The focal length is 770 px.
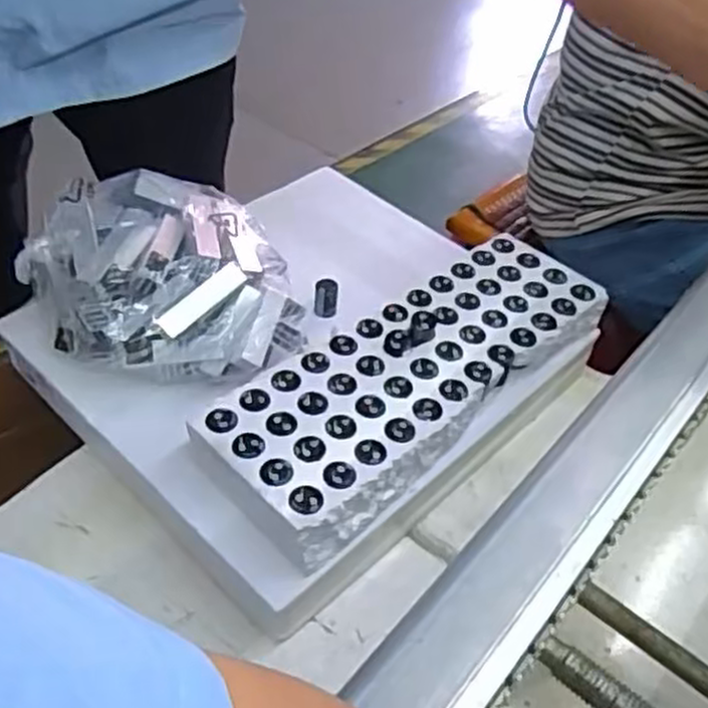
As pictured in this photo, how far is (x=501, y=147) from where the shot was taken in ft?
8.004

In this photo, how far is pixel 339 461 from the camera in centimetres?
55.9

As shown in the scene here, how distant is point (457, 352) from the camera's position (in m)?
0.657

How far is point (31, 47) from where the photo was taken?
67.1 centimetres

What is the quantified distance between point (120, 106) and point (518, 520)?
626mm

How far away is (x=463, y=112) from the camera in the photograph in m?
2.615

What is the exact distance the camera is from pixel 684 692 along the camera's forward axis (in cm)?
43.8

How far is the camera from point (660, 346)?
18.85 inches

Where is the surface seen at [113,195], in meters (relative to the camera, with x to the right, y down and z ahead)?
(-0.209, -0.138, 0.666)

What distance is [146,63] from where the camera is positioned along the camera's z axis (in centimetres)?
73.3

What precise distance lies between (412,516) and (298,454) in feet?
0.408

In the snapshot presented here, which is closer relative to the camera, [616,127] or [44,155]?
[616,127]

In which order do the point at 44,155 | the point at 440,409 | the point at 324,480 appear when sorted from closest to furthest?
1. the point at 324,480
2. the point at 440,409
3. the point at 44,155

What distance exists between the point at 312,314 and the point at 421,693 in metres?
0.475

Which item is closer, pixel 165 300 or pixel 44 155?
pixel 165 300

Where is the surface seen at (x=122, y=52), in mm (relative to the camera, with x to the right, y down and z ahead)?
(-218, -283, 716)

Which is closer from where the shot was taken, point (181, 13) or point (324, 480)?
point (324, 480)

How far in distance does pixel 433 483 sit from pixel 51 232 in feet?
1.241

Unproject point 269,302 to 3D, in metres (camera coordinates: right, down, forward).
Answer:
(-0.072, -0.044, 0.660)

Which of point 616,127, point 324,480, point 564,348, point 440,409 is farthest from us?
point 616,127

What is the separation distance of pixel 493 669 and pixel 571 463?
0.412 feet

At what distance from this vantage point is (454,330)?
0.671m

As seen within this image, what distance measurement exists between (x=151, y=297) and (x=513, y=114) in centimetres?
228.6
